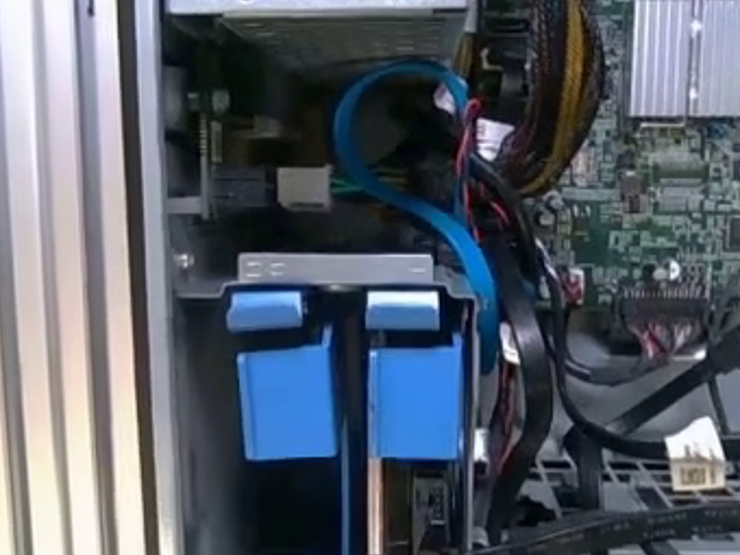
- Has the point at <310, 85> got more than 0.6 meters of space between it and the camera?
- No.
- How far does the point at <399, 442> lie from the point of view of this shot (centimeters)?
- Approx. 20 centimeters.
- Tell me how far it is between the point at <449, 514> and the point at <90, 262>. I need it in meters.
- Approx. 0.21 meters.
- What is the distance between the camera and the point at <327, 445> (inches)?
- Approx. 8 inches.
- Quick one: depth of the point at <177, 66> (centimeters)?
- Approx. 20 centimeters.
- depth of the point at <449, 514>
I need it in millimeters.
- Approx. 205 millimeters.
